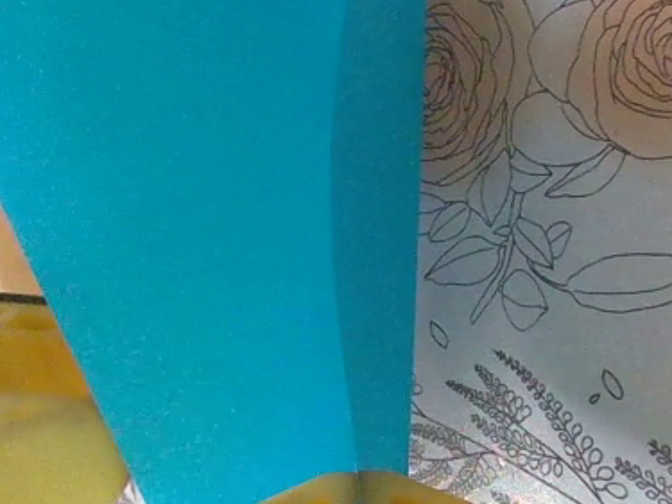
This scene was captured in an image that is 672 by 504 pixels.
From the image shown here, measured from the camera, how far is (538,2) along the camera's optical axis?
0.104 metres

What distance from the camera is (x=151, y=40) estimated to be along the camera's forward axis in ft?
0.310

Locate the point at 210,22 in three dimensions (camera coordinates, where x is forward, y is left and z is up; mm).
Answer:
(92, 17, 30)

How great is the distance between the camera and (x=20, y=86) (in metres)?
0.101

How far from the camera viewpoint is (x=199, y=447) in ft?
0.365

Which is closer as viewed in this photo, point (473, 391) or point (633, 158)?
point (633, 158)

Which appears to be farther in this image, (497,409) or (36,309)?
(36,309)

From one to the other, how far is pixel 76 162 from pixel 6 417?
0.040m

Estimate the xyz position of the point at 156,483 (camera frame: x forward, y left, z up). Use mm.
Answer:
(116, 29, -38)

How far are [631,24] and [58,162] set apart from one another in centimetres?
8.3

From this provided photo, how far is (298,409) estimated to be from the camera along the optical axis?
0.104 m

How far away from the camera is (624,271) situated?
0.323 feet

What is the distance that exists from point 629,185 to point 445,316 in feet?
0.140

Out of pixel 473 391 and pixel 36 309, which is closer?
pixel 473 391

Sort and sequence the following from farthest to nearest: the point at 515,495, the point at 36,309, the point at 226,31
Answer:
the point at 36,309, the point at 515,495, the point at 226,31

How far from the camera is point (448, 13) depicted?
11.8cm

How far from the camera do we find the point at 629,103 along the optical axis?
9.5 cm

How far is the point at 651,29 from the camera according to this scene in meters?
0.091

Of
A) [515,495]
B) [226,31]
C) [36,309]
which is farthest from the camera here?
[36,309]

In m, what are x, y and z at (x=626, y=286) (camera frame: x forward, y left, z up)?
(0.098, -0.041, -0.005)

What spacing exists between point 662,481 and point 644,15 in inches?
2.53

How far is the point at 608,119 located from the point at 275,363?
5.9 cm

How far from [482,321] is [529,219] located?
0.068 ft
